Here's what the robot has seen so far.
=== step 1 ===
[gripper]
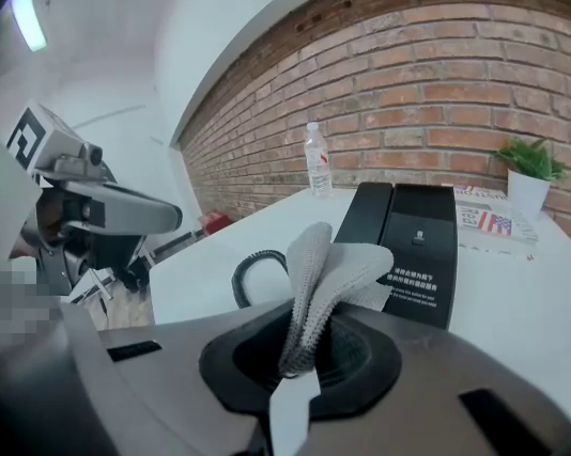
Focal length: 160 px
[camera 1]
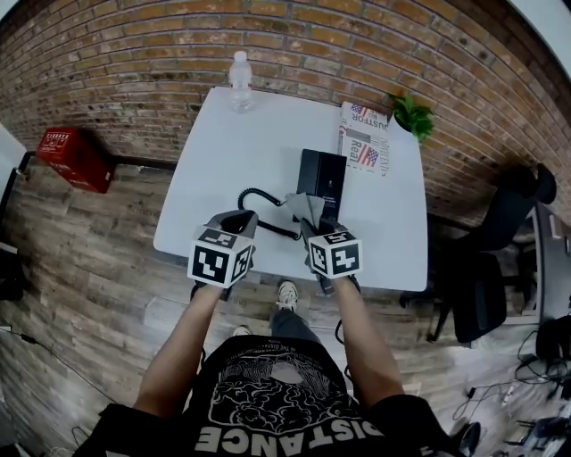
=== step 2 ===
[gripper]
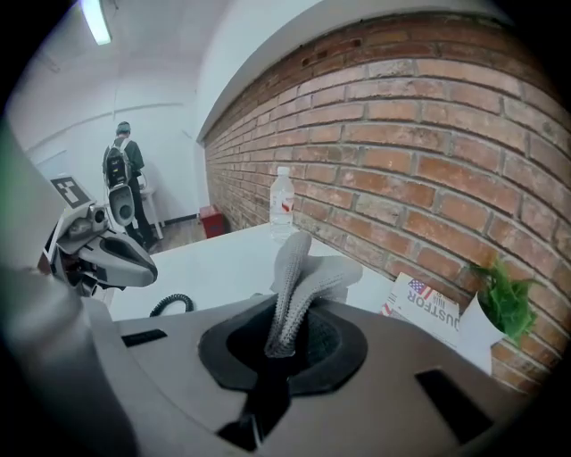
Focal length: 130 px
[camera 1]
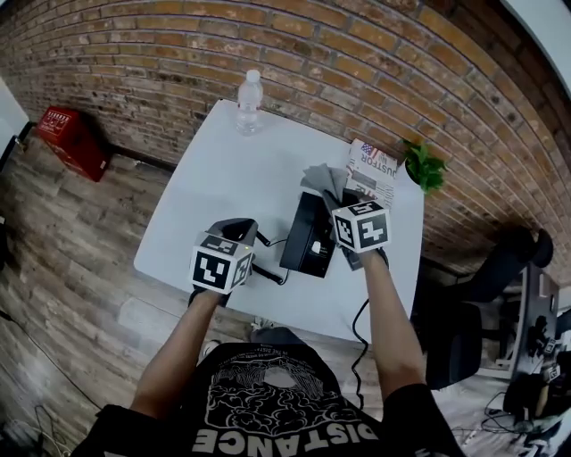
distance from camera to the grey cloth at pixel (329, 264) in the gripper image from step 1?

0.107 meters.

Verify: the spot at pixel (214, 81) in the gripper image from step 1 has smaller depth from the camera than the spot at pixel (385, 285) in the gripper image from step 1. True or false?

False.

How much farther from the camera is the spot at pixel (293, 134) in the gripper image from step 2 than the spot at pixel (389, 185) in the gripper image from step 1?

0.253 meters.

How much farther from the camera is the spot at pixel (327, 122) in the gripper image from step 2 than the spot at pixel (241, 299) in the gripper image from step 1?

0.129 meters.

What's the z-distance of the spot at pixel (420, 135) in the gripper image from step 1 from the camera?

0.298 meters.

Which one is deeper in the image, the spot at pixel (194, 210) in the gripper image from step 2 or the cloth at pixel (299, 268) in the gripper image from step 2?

The spot at pixel (194, 210) in the gripper image from step 2.

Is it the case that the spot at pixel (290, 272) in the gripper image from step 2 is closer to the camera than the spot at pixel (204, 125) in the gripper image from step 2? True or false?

True.

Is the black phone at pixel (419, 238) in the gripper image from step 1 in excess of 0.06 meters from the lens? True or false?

True.

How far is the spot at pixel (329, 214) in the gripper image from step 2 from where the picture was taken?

0.399 meters.

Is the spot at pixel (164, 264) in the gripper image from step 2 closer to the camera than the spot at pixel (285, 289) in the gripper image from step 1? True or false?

False.

